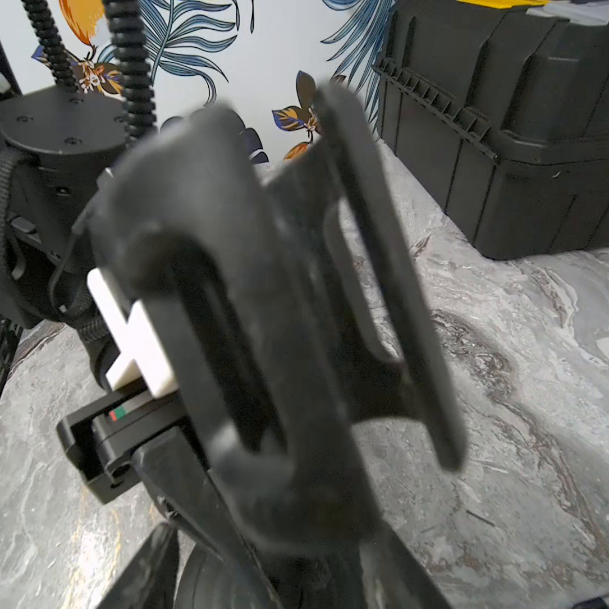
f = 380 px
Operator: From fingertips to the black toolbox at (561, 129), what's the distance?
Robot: 371 mm
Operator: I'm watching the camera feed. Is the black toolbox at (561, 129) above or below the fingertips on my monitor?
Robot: above
